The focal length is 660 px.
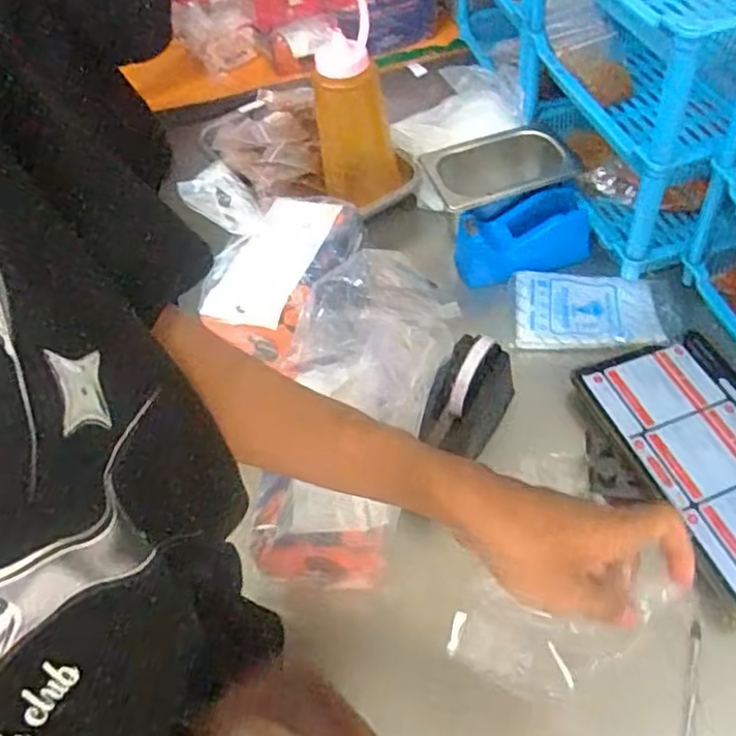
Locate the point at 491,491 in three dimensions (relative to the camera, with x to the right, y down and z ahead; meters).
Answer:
(0.067, 0.062, 0.355)

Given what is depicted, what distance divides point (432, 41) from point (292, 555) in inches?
32.14

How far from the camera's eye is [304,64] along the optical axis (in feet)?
3.281

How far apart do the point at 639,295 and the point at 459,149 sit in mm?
270

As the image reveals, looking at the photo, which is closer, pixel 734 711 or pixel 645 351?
pixel 734 711

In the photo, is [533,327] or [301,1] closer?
[533,327]

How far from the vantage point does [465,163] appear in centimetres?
76.4

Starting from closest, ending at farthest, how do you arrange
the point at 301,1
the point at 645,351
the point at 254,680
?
the point at 254,680 → the point at 645,351 → the point at 301,1

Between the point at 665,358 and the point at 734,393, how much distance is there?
0.233 ft

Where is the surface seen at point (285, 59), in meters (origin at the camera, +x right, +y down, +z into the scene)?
(-0.127, -0.495, 1.009)

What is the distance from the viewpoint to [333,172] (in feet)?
2.619

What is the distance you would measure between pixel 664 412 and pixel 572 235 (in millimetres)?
225

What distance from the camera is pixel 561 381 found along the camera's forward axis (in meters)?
0.674

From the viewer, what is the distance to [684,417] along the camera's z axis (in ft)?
2.013

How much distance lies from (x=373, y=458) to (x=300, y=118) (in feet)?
2.194

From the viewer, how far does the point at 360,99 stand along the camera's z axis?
2.284 ft

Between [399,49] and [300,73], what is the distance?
16.6cm

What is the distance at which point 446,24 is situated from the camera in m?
0.989

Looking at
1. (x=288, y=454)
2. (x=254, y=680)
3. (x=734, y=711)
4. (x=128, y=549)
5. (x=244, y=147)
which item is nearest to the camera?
(x=128, y=549)

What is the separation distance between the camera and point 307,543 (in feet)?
1.843

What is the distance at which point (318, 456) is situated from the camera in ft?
1.274

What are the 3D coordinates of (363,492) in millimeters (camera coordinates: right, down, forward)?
(0, 67, 389)

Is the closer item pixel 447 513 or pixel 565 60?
pixel 447 513
